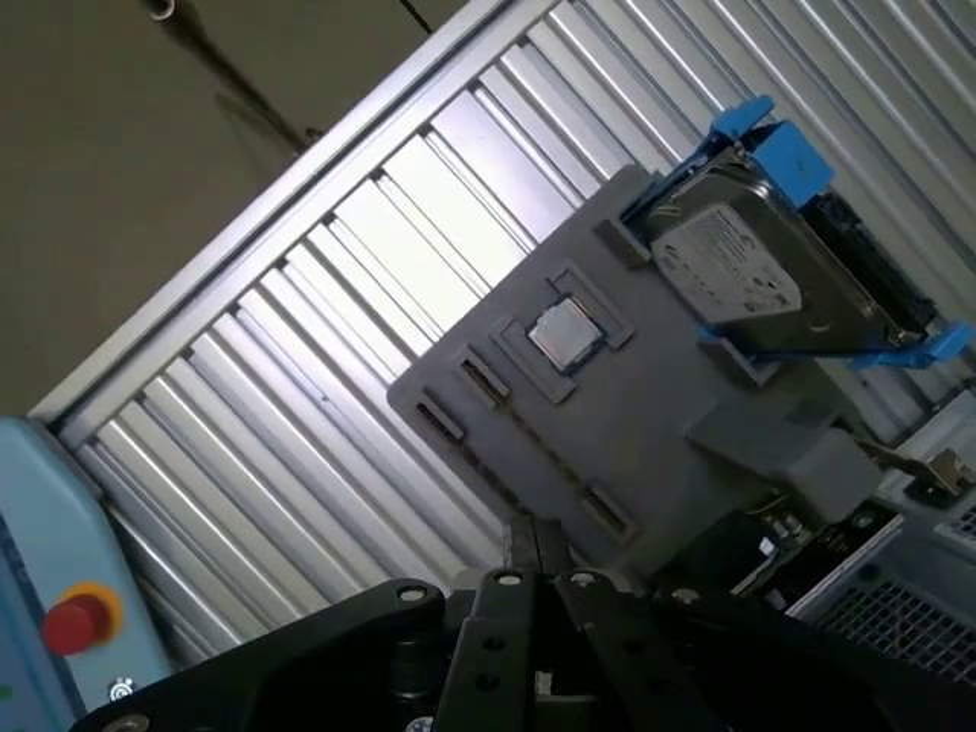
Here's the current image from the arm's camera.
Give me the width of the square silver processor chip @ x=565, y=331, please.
0.033 meters
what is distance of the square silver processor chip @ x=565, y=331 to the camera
0.349 meters
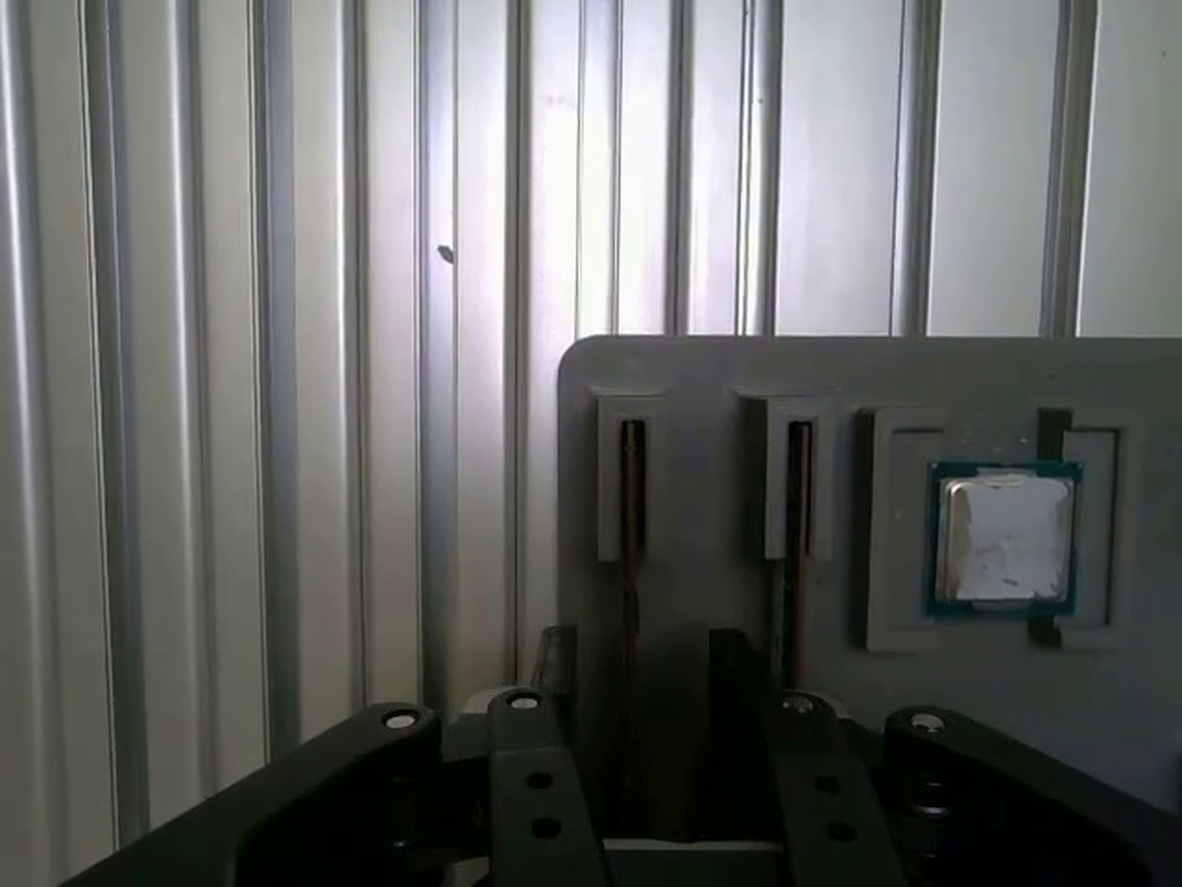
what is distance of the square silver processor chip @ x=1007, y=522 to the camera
0.169 meters
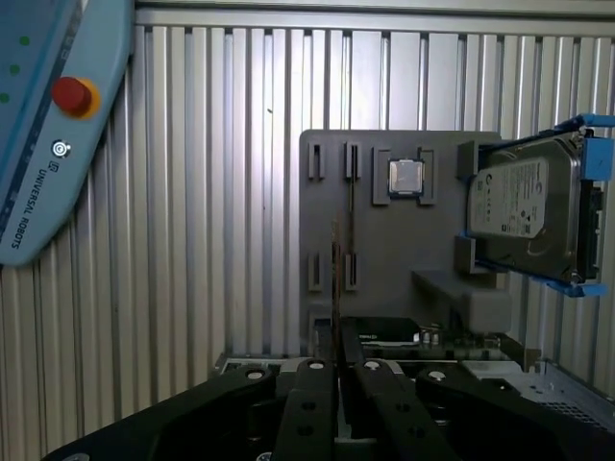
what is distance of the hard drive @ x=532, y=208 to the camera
0.283 meters
